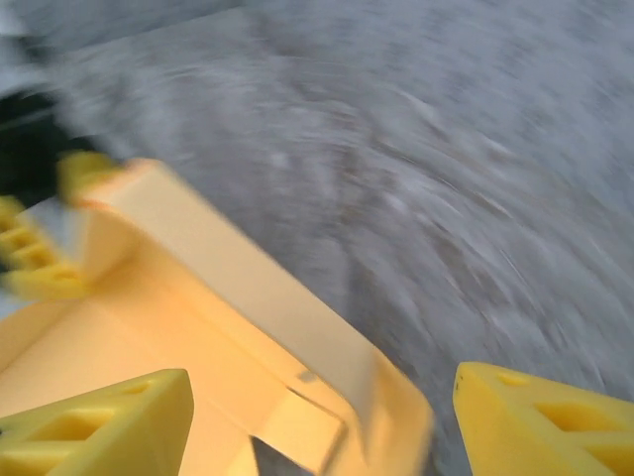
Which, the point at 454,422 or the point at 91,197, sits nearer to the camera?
the point at 91,197

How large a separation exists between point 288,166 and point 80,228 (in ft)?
1.031

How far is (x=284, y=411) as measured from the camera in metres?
0.261

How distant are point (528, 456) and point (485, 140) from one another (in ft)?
1.739

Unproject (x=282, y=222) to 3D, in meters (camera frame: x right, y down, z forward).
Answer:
(-0.038, -0.017, 0.413)

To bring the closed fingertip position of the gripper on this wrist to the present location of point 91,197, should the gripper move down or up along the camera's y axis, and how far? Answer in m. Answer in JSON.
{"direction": "up", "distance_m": 0.053}

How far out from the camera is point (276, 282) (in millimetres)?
182

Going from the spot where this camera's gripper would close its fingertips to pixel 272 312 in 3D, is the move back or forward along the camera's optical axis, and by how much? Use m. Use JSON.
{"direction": "forward", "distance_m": 0.079}

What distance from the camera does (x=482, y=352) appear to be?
329mm

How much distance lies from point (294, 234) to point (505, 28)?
0.357 meters

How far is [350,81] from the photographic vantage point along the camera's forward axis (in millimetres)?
610

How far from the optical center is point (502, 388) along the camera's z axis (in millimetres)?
75

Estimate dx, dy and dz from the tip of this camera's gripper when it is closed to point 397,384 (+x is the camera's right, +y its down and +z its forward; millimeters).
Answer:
(41, 42, 111)

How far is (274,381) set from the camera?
267mm

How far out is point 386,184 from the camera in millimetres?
459

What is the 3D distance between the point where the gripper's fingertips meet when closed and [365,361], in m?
0.095

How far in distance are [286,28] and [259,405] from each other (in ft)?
2.285

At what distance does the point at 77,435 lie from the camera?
2.87 inches

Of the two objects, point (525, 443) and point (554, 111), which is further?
point (554, 111)

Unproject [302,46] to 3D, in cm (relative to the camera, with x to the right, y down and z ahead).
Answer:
(-2.8, -34.2, 68.5)

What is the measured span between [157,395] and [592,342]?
0.385 meters

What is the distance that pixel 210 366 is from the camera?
25.3 cm

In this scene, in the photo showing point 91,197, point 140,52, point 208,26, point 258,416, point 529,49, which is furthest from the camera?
point 208,26

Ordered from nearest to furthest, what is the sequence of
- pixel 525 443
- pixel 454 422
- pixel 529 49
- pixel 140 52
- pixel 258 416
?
1. pixel 525 443
2. pixel 258 416
3. pixel 454 422
4. pixel 529 49
5. pixel 140 52

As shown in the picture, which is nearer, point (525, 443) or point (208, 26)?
point (525, 443)

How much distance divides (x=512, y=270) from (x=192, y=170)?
0.371m

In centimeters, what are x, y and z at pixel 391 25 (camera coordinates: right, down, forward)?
(11.0, -31.9, 57.5)
